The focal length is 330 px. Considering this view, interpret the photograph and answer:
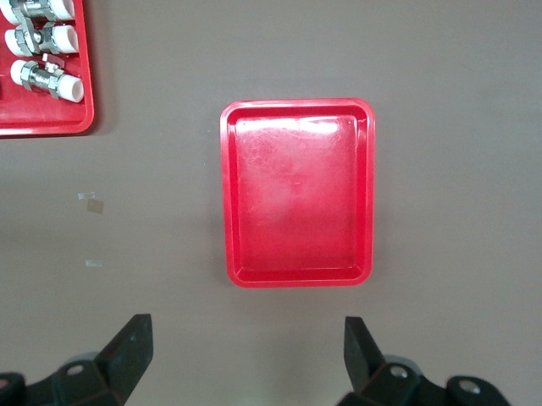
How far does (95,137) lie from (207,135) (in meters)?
0.206

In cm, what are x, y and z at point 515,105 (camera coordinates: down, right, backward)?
(-17.6, 43.0, -57.6)

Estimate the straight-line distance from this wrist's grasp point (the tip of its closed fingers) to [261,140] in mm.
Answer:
460

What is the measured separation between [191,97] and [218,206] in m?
0.201

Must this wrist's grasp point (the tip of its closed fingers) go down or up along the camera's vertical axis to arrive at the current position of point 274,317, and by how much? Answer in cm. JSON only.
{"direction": "down", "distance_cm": 16.2}

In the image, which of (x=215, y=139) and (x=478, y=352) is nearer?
(x=215, y=139)

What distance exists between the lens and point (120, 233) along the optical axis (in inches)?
24.45

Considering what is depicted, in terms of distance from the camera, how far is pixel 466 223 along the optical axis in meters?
0.608

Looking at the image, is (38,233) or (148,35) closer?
(148,35)

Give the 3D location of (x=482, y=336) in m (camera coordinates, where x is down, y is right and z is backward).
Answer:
(0.260, 0.412, -0.640)

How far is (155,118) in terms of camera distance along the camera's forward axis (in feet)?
1.932

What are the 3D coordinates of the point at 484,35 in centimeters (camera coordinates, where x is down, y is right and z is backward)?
(-29.2, 36.5, -55.9)

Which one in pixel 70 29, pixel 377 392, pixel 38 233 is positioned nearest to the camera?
pixel 377 392

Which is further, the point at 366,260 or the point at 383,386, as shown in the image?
the point at 366,260

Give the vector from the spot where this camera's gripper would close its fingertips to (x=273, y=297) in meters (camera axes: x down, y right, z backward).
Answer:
(0.120, 0.012, -0.471)

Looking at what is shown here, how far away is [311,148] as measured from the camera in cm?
59.0

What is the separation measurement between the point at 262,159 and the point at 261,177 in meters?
0.032

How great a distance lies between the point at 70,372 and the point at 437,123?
63.0cm

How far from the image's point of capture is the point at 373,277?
62.5 cm

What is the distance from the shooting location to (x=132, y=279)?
2.079ft

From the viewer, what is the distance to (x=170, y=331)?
0.648 meters

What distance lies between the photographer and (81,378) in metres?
0.102

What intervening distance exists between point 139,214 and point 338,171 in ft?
1.243

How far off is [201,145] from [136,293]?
0.317 m

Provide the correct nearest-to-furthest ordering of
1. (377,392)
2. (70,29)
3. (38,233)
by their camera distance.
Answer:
(377,392)
(70,29)
(38,233)

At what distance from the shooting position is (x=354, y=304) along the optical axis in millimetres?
634

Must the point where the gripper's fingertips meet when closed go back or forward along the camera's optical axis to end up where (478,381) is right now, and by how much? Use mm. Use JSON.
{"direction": "back", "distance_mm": 65}
